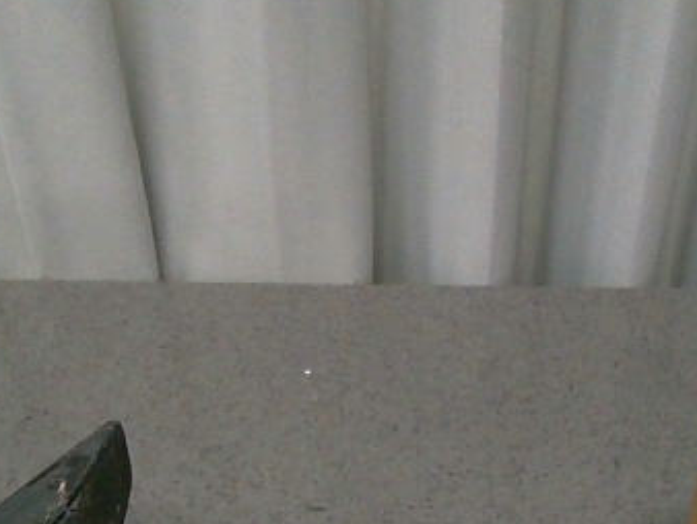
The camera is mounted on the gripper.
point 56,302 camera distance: 63 centimeters
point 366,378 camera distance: 55 centimeters
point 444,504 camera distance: 45 centimeters
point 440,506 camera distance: 45 centimeters
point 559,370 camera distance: 55 centimeters
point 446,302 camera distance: 63 centimeters
